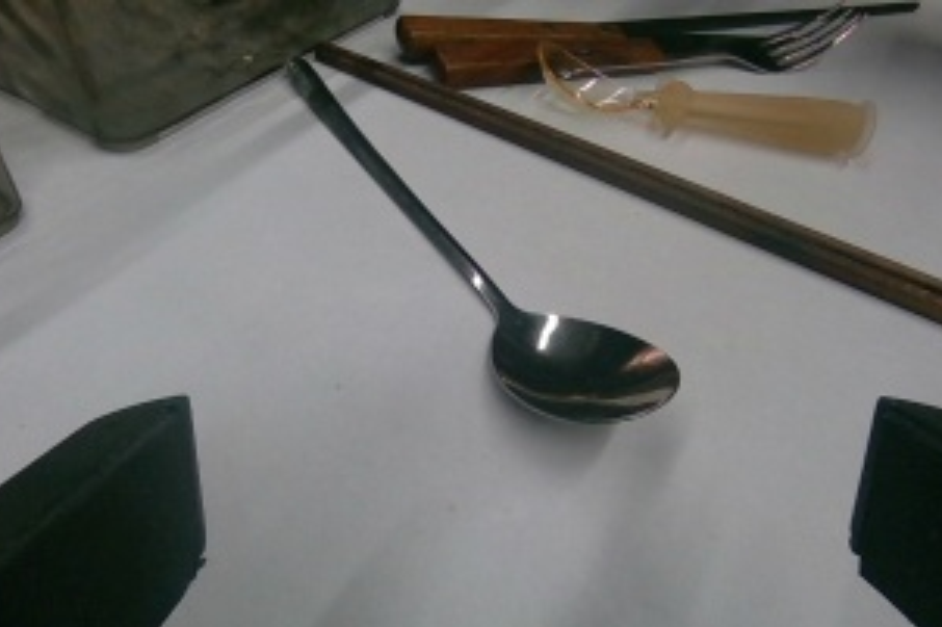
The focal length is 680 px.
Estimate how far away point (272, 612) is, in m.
0.126
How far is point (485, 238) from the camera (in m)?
0.201
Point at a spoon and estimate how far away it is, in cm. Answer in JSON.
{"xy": [578, 369], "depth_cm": 15.7}
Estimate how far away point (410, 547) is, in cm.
13.8
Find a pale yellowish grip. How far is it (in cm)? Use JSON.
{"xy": [812, 126], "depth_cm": 24.7}
